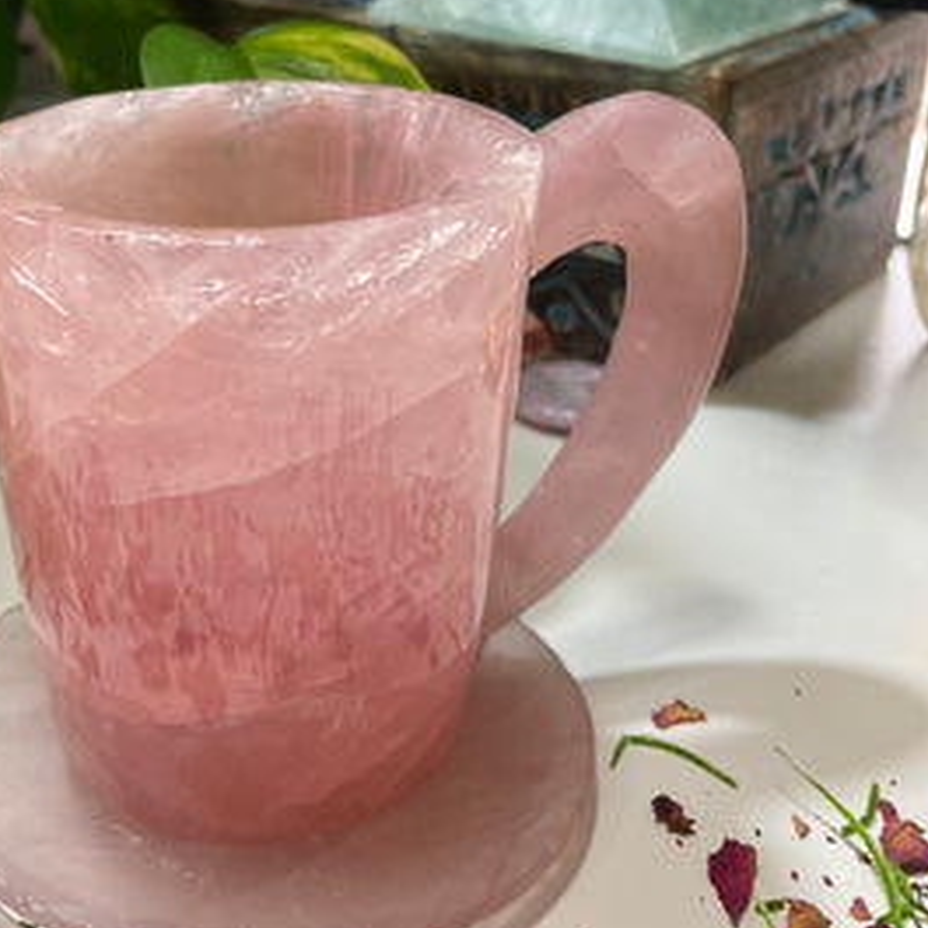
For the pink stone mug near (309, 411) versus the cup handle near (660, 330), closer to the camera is the pink stone mug.
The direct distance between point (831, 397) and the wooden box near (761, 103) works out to two inches.
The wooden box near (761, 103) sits eighteen inches from the camera.
